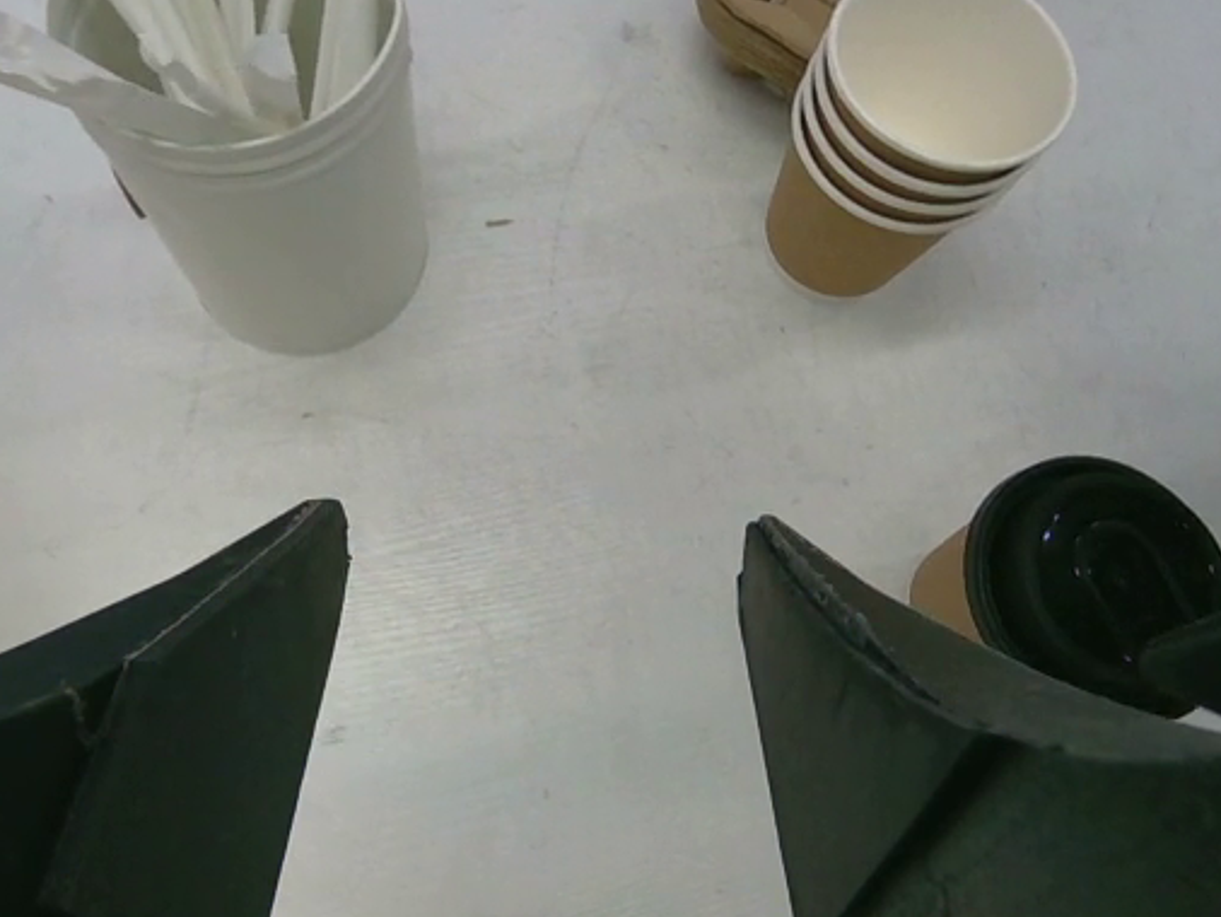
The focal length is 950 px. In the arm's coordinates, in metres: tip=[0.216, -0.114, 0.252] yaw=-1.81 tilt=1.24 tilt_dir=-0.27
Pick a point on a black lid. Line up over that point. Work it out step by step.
Black lid: at (1089, 561)
Spot straight below the gripper: (507, 672)
Offset right in the picture: about 0.183 m
Offset up in the picture: about 0.028 m
Picture right, in the arm's axes = (cos(yaw), sin(yaw)) = (cos(-1.81), sin(-1.81)) = (-0.237, -0.972)
Picture up, in the arm's axes = (-sin(yaw), cos(yaw)) = (0.972, -0.237)
Move = offset right * picture right + offset up * picture up = 0.183 * (-0.237, -0.972) + 0.028 * (0.972, -0.237) = (-0.016, -0.185) m
Goal = tip + move = (0.216, -0.114) + (-0.016, -0.185) = (0.200, -0.299) m
Length of the move = sqrt((-0.016)^2 + (-0.185)^2) = 0.186 m
Already lined up (within 0.02 m)? 0.186 >= 0.02, so no
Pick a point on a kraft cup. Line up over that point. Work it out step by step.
Kraft cup: at (949, 66)
Spot straight below the gripper: (507, 672)
Offset right in the picture: about 0.152 m
Offset up in the picture: about 0.207 m
Picture right, in the arm's axes = (cos(yaw), sin(yaw)) = (cos(-1.81), sin(-1.81)) = (-0.237, -0.972)
Picture up, in the arm's axes = (-sin(yaw), cos(yaw)) = (0.972, -0.237)
Move = offset right * picture right + offset up * picture up = 0.152 * (-0.237, -0.972) + 0.207 * (0.972, -0.237) = (0.165, -0.197) m
Goal = tip + move = (0.216, -0.114) + (0.165, -0.197) = (0.381, -0.311) m
Length of the move = sqrt(0.165^2 + (-0.197)^2) = 0.257 m
Already lined up (within 0.02 m)? 0.257 >= 0.02, so no
